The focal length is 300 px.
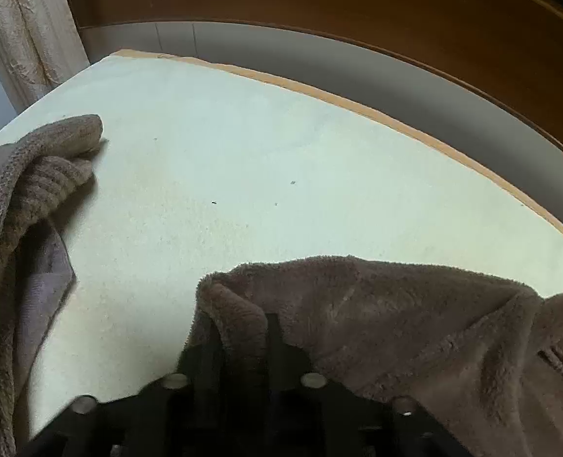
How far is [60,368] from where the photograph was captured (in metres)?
0.136

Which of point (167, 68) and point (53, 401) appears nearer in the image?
point (53, 401)

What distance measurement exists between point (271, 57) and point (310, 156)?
0.492ft

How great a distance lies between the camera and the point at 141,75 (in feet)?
1.180

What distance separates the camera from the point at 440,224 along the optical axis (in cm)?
21.0

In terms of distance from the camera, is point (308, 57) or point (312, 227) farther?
point (308, 57)

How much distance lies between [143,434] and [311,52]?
0.327 metres

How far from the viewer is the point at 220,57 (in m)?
0.338

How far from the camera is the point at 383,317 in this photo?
0.130m

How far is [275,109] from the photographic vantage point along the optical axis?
291 millimetres

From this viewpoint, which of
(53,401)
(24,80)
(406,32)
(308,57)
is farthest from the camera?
(24,80)

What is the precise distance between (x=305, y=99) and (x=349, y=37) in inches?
3.45

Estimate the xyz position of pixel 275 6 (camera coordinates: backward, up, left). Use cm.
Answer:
(-24.4, 22.8, -0.2)

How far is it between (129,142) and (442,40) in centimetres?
30.8

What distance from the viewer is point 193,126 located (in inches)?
10.99

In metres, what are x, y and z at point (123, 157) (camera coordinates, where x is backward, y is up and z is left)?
(-0.251, 0.069, 0.148)

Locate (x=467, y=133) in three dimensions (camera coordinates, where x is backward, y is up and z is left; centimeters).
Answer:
(-23.9, 9.3, -18.2)

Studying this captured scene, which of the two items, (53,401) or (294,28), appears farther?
(294,28)

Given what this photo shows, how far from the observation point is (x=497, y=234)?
208mm

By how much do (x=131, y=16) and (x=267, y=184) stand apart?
0.405 meters

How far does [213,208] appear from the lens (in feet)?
0.706

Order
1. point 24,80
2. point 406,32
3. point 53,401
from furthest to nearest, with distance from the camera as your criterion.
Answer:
point 24,80, point 406,32, point 53,401

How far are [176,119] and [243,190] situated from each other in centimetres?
13.4
